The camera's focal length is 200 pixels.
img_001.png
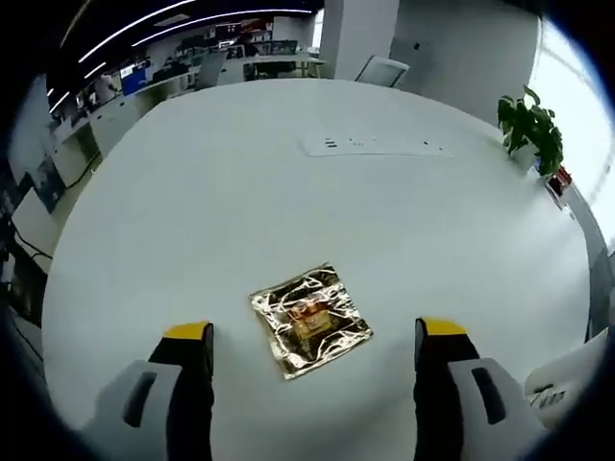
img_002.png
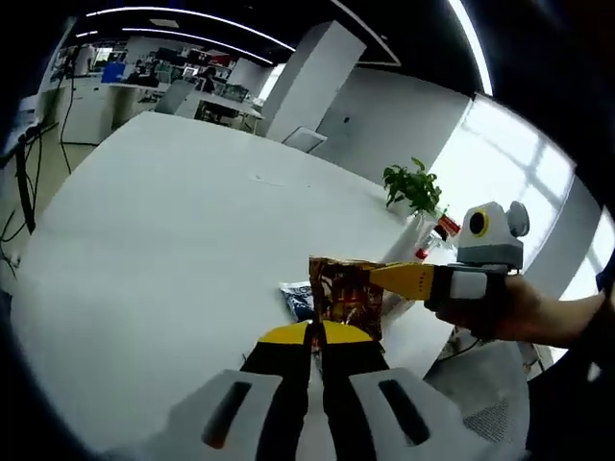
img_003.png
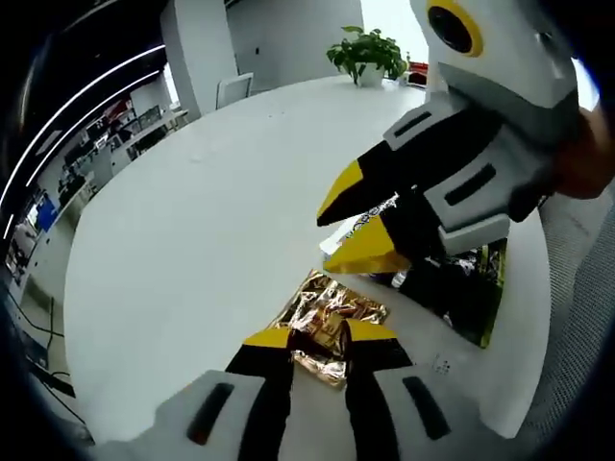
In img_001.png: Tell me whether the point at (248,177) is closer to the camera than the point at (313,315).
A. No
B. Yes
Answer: A. No
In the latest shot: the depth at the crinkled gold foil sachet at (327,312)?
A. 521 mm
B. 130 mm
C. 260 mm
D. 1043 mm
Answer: B. 130 mm
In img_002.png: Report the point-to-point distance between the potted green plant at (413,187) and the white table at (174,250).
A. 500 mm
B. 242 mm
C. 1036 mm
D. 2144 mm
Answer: C. 1036 mm
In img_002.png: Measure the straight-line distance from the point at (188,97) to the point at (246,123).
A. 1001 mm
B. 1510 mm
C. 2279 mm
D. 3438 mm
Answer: B. 1510 mm
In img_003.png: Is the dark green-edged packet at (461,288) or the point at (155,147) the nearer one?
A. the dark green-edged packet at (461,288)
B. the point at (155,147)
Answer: A. the dark green-edged packet at (461,288)
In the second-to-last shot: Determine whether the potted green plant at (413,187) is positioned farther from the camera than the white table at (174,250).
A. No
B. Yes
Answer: B. Yes
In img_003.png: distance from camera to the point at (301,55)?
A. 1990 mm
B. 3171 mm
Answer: A. 1990 mm
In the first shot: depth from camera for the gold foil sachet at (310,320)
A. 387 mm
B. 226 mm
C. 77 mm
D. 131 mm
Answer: D. 131 mm
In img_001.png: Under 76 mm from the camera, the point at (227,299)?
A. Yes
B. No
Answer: B. No
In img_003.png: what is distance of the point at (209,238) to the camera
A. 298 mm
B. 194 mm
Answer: B. 194 mm
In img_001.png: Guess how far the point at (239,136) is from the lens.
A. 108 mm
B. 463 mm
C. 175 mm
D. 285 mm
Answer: D. 285 mm
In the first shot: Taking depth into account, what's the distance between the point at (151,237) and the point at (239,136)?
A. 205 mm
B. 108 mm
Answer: A. 205 mm
